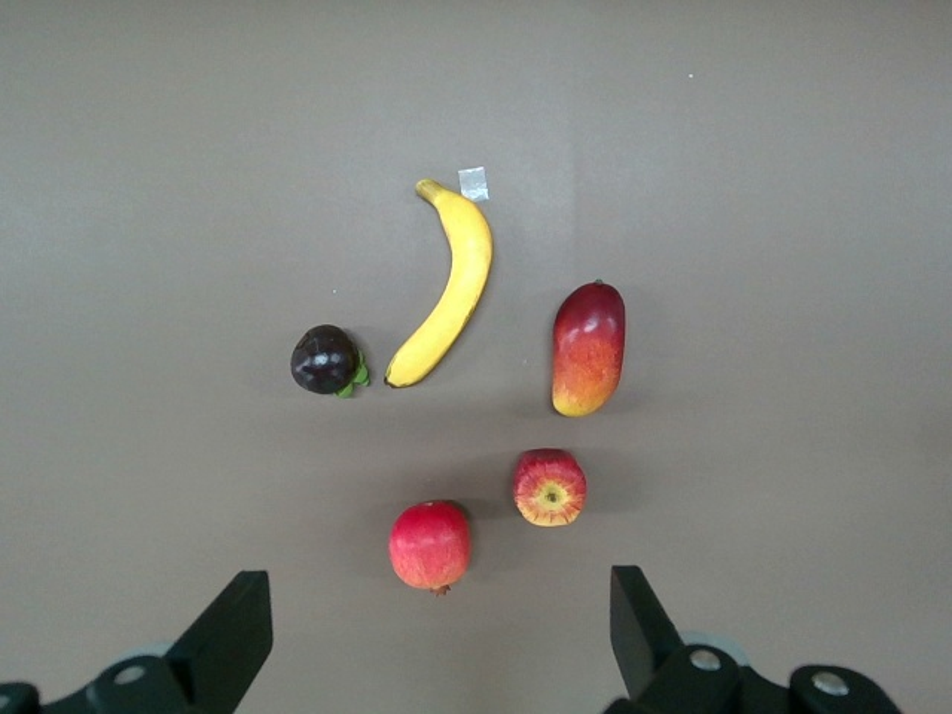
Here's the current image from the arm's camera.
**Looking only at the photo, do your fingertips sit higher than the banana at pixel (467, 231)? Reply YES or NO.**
NO.

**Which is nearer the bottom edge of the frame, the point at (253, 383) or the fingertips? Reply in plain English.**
The fingertips are nearer the bottom of the frame than the point at (253, 383).

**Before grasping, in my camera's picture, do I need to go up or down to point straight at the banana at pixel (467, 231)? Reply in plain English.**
To point straight at the banana at pixel (467, 231), the robot's hand shifts in its camera picture up.

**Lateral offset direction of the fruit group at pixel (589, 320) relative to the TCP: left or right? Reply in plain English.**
Compared with the jaws, the fruit group at pixel (589, 320) is off to the right.

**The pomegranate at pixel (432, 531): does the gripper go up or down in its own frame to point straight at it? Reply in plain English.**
In the gripper's own frame, pointing straight at the pomegranate at pixel (432, 531) requires the gripper to move down.

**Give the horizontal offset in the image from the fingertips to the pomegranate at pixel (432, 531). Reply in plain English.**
The sideways correction needed to align the end effector with the pomegranate at pixel (432, 531) is 0.034 m to the left.

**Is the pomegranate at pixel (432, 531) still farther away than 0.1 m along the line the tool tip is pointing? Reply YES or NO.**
YES

